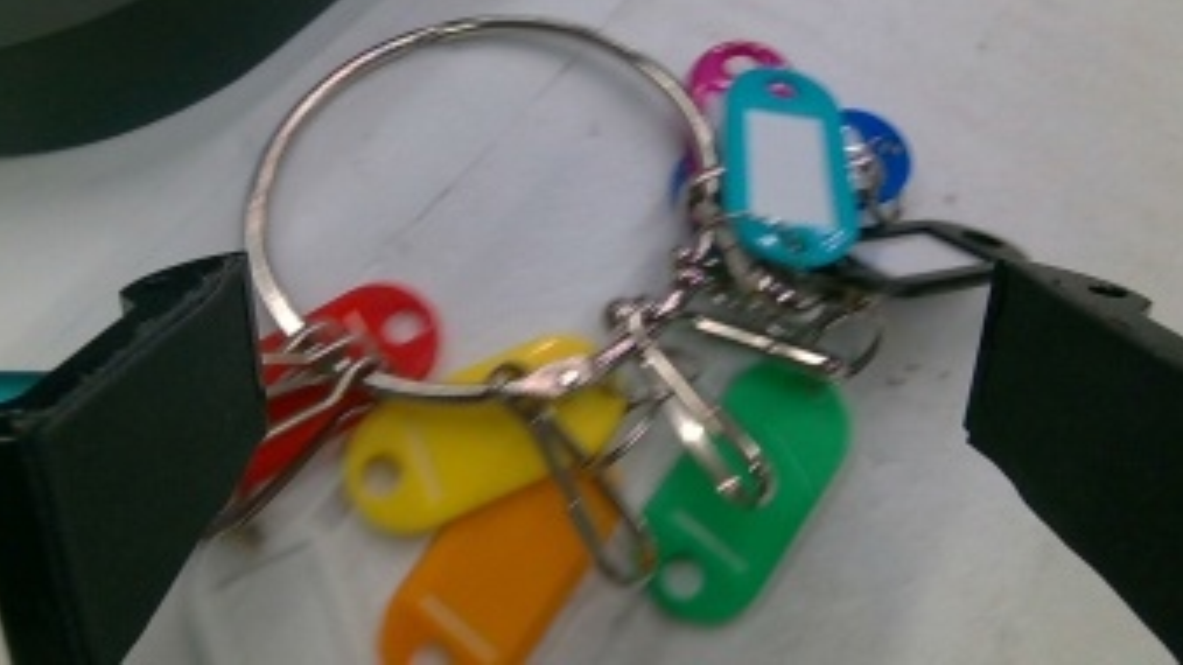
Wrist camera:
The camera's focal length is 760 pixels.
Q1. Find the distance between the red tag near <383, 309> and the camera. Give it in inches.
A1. Around 5 in

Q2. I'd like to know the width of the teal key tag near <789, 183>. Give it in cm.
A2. Around 2 cm

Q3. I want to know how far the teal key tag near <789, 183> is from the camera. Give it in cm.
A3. Around 13 cm

